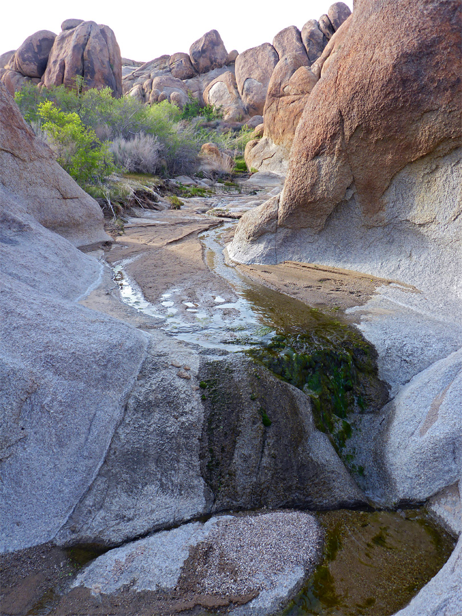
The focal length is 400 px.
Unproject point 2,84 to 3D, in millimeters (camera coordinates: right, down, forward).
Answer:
(-2936, -2877, 5203)

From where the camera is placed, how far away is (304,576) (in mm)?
1834

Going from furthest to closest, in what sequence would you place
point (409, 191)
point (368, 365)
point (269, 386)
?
point (409, 191)
point (368, 365)
point (269, 386)

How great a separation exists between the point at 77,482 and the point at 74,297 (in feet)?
6.96

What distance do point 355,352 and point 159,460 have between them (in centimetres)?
174

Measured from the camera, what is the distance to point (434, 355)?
10.3 feet

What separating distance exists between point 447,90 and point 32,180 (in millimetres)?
4866

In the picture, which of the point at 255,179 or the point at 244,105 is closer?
the point at 255,179

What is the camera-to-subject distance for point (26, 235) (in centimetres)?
429

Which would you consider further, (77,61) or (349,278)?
(77,61)

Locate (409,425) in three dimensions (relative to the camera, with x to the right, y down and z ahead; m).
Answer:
(1.13, 0.75, 2.57)

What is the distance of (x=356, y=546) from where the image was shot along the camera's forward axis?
2033 millimetres

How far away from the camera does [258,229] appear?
5.53 meters

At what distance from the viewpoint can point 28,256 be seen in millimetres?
3912

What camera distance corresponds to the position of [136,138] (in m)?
12.8

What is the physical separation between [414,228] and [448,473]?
2863mm

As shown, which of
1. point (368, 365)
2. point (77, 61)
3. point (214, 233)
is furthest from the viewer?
point (77, 61)

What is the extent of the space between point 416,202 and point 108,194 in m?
6.05

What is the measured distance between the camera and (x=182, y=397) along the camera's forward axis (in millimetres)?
2566

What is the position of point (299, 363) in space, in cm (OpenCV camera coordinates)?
(50, 40, 297)

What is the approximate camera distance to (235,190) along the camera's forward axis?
13.9 meters

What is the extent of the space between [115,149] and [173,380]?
37.5 ft

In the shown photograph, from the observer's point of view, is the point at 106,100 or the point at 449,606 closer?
the point at 449,606
